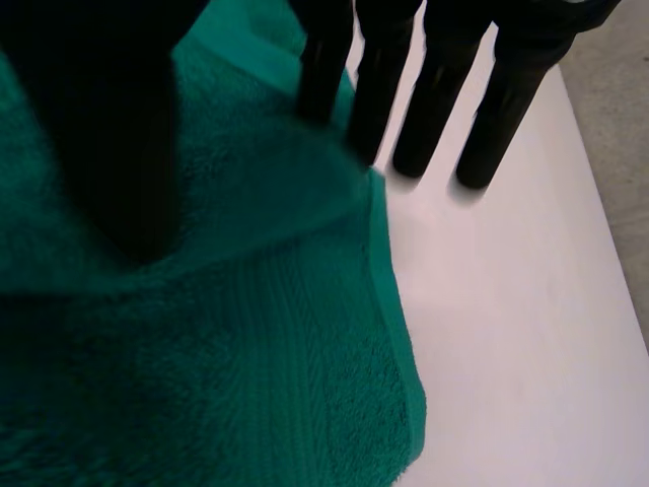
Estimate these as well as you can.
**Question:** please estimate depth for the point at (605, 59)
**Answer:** Approximately 59.1 centimeters

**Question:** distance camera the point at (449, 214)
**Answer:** Approximately 28.9 centimeters

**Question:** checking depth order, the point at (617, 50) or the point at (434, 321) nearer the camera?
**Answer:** The point at (434, 321)

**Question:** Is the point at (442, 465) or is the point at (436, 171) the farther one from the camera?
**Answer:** The point at (436, 171)

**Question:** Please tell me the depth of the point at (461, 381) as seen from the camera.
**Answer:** Approximately 24.3 centimeters

